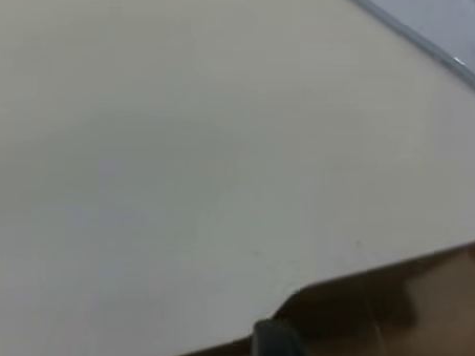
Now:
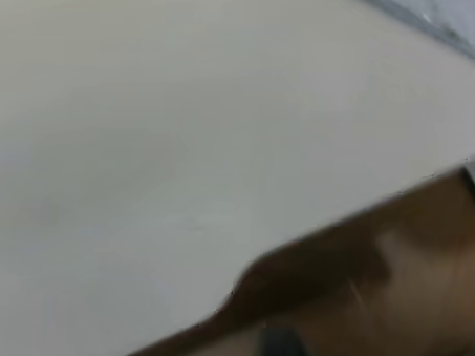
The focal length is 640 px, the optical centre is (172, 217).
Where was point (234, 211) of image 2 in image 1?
[287, 240]
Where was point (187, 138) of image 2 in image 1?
[252, 166]
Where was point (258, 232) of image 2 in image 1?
[307, 263]
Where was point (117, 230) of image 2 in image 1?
[177, 242]
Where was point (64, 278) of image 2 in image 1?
[122, 279]
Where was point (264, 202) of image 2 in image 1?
[317, 236]
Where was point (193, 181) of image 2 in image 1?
[253, 207]
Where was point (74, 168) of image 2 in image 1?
[145, 179]
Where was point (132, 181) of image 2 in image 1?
[197, 198]
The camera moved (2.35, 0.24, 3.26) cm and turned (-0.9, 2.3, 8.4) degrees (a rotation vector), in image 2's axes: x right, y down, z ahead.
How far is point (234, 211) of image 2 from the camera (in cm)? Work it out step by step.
Same point in image 1: (287, 240)
Lens distortion: small
With the camera's turn undone = (287, 240) rotated by (0.9, -2.3, -8.4) degrees = (262, 215)
Shift in x = 262 - 234 = 28 px
Pixels from centre = 262 - 172 = 90 px
Depth = (focal length * move right - pixels from centre * move ahead) / shift = (640 * 2.35 - 90 * 3.26) / 28 = (1504 - 293.4) / 28 = 1210.6 / 28 = 43.2 cm
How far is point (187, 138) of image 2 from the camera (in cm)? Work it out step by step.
Same point in image 1: (252, 166)
Lens distortion: small
With the camera's turn undone = (252, 166) rotated by (0.9, -2.3, -8.4) degrees = (217, 147)
Shift in x = 217 - 187 = 30 px
Pixels from centre = 217 - 172 = 45 px
Depth = (focal length * move right - pixels from centre * move ahead) / shift = (640 * 2.35 - 45 * 3.26) / 30 = (1504 - 146.7) / 30 = 1357.3 / 30 = 45.2 cm
